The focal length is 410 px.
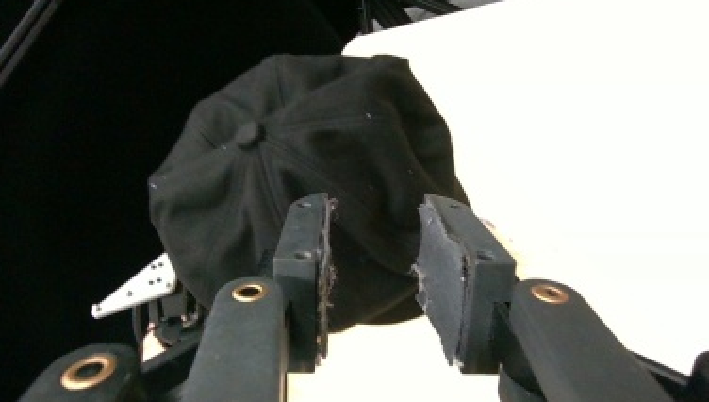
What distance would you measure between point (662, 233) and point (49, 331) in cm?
129.2

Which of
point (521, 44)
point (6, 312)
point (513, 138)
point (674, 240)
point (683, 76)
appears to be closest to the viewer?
point (674, 240)

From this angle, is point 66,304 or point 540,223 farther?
point 66,304

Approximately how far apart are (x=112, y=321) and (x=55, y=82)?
650mm

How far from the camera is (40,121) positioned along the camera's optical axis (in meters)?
0.92

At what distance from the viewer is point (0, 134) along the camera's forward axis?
88.2 centimetres

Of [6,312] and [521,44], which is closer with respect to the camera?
[521,44]

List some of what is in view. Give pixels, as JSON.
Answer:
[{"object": "cap", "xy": [306, 191]}]

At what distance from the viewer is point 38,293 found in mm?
996

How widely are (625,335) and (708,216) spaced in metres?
0.10

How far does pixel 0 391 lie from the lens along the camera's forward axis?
995 mm

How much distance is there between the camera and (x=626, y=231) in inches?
12.41

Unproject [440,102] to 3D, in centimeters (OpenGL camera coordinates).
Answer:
(10.6, 12.2, -51.3)

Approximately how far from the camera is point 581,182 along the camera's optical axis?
1.161 feet

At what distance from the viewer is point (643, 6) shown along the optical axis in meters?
0.39

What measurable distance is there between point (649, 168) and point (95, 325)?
1.28 metres

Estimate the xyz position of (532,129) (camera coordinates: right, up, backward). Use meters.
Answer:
(0.175, 0.071, -0.410)

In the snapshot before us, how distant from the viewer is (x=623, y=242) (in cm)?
31.3
